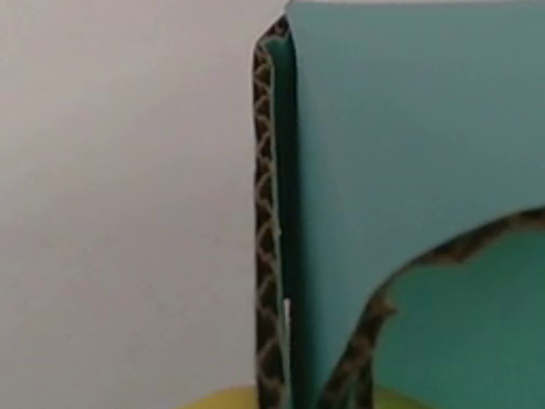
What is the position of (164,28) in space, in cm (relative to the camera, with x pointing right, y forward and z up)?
(-2.7, 21.2, 4.5)

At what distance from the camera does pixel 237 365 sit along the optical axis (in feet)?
0.521

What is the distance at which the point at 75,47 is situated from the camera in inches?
8.17

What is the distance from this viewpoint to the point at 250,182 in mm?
183

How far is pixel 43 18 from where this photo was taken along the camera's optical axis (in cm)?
21.4

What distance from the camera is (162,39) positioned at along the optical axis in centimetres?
20.9

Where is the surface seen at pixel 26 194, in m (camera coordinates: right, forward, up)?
(-0.053, 0.181, 0.002)

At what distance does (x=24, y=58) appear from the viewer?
20.5 cm

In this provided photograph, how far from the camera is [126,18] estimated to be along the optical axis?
214mm

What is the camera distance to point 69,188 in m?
0.182

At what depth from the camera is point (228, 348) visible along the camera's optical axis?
0.161 meters

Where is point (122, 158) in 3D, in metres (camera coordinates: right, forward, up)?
(-0.033, 0.187, 0.010)
